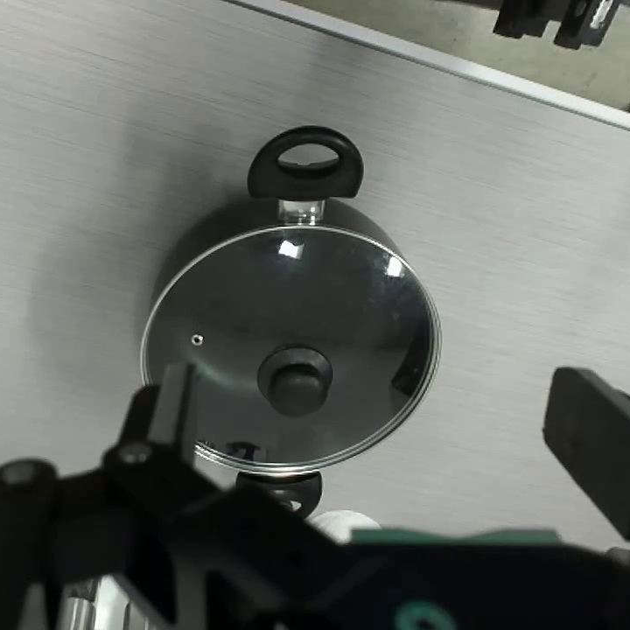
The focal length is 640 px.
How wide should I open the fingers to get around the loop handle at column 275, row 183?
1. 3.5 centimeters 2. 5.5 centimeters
2. 5.5 centimeters
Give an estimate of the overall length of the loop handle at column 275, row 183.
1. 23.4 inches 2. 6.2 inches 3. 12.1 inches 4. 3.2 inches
4. 3.2 inches
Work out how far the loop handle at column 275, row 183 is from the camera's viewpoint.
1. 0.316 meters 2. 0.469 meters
2. 0.469 meters
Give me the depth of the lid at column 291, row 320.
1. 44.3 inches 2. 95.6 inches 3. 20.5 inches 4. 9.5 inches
3. 20.5 inches
